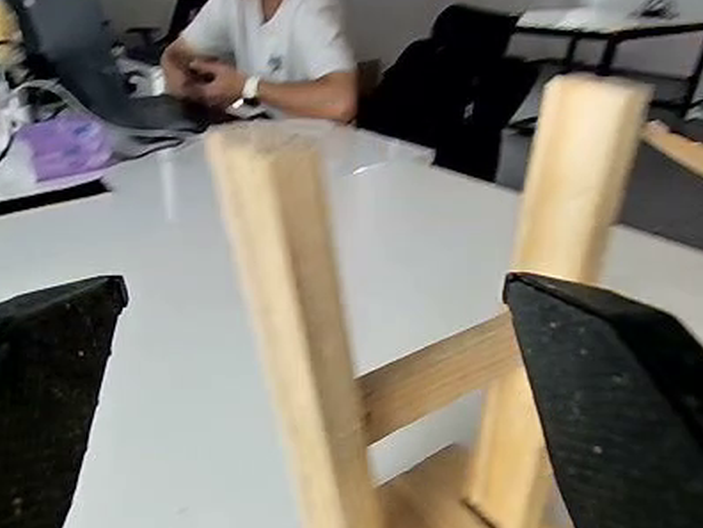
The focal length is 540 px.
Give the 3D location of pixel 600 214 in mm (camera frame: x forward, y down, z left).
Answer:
(185, -16, -81)

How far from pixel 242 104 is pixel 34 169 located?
1.510ft

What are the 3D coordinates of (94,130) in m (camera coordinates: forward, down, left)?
(0.741, -0.193, 0.371)

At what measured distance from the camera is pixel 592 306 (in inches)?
3.05

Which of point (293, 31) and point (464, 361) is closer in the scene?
point (464, 361)

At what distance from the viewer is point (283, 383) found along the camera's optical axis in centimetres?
17.8

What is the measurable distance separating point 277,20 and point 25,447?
3.877 feet

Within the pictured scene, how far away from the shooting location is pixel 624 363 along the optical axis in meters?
0.07

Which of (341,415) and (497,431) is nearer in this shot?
(341,415)

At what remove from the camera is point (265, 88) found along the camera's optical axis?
3.437 feet

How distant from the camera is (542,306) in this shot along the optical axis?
9.0cm

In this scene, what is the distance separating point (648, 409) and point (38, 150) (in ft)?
2.65

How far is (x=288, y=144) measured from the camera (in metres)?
0.15

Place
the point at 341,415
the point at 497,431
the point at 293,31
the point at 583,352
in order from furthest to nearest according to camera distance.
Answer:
the point at 293,31 > the point at 497,431 > the point at 341,415 > the point at 583,352

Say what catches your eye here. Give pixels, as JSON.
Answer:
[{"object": "dark office chair", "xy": [460, 79]}]

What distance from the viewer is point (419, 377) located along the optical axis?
20.7 centimetres

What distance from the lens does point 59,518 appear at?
0.07 meters
